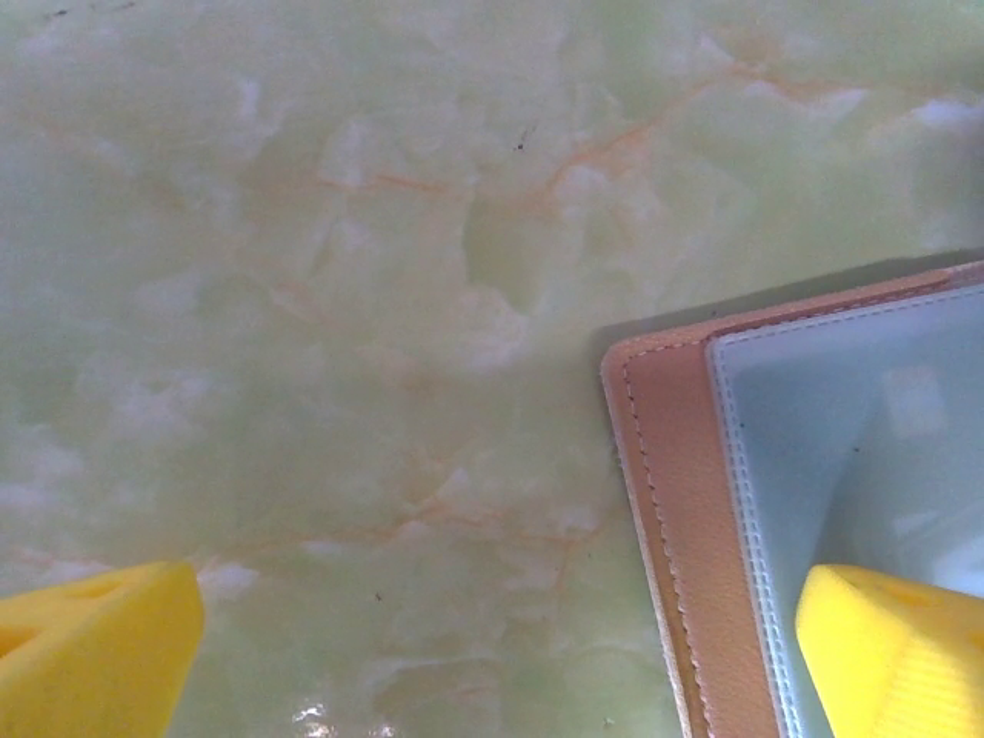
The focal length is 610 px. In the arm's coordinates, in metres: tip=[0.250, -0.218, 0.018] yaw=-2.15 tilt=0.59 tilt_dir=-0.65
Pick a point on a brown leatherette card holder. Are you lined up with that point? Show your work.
Brown leatherette card holder: pixel (654, 375)
Where the gripper would land: (497, 548)
Gap right in the image ≈ 0.026 m
Gap up in the image ≈ 0.029 m
Image right, in the arm's axes = (cos(yaw), sin(yaw)) = (cos(-2.15), sin(-2.15)) = (-0.547, -0.837)
Image up, in the arm's axes = (-sin(yaw), cos(yaw)) = (0.837, -0.547)
Move = gap right · image right + gap up · image up = 0.026 · (-0.547, -0.837) + 0.029 · (0.837, -0.547) = (0.010, -0.038) m
New position = tip + move = (0.250, -0.218) + (0.010, -0.038) = (0.260, -0.256) m
Length of the move = √(0.010² + (-0.038)²) = 0.039 m
Lined up (within 0.02 m)? 0.039 ≥ 0.02, so no
